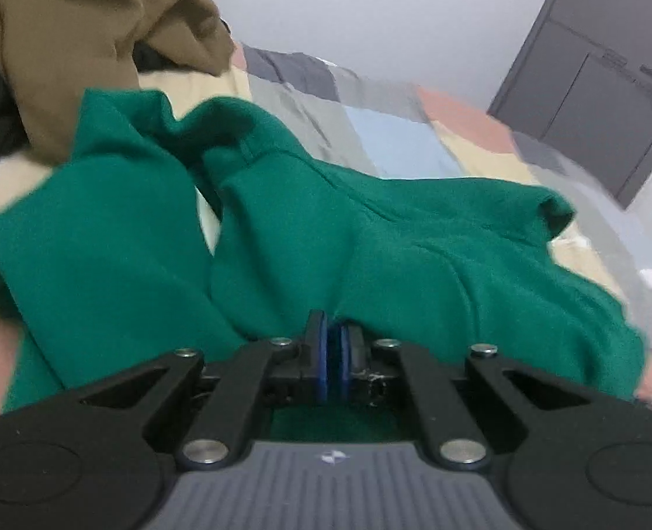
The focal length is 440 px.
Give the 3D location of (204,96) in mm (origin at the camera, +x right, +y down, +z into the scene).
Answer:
(-164, -222, 542)

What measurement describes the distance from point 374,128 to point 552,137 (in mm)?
1349

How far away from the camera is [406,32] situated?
165.2 cm

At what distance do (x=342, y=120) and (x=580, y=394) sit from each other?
1.960ft

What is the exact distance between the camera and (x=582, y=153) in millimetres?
1468

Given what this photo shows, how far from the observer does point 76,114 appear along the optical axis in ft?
1.080

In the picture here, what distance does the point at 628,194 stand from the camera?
49.59 inches

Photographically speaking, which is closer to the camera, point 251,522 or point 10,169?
point 251,522

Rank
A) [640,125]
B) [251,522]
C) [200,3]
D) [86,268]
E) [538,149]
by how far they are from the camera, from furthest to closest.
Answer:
[640,125]
[538,149]
[200,3]
[86,268]
[251,522]

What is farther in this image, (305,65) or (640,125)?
(640,125)

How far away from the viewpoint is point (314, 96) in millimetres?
656

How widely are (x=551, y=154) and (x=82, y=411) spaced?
3.524 feet

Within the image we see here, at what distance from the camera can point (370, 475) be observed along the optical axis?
60mm

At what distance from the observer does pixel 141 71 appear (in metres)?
0.514

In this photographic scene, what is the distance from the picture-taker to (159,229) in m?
0.253

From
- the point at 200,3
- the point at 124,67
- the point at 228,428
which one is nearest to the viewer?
the point at 228,428

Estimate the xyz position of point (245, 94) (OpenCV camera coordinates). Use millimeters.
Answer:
(-116, -238, 581)

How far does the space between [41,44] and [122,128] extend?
6.13 inches

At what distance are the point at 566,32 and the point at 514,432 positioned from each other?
2.038m

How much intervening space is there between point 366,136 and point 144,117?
36.4cm

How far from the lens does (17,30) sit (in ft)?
0.947

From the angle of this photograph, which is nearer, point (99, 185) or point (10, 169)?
point (99, 185)

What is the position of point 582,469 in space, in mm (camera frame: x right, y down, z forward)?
(39, 32, 54)
